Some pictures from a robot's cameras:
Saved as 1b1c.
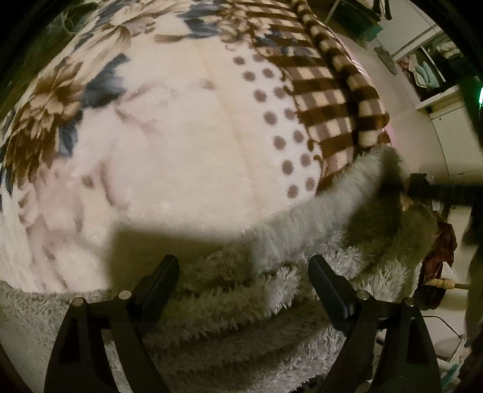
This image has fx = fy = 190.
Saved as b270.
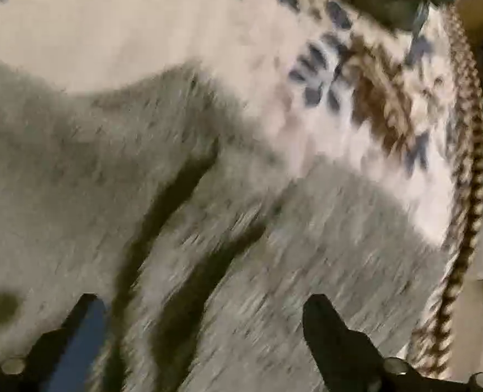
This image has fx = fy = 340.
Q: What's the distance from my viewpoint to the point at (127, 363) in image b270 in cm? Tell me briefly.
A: 16.4 centimeters, roughly.
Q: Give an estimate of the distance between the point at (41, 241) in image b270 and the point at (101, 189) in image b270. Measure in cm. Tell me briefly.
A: Close to 4.4 centimeters.
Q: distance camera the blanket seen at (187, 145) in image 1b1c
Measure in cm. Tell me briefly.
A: Somewhere near 11.7 centimeters.
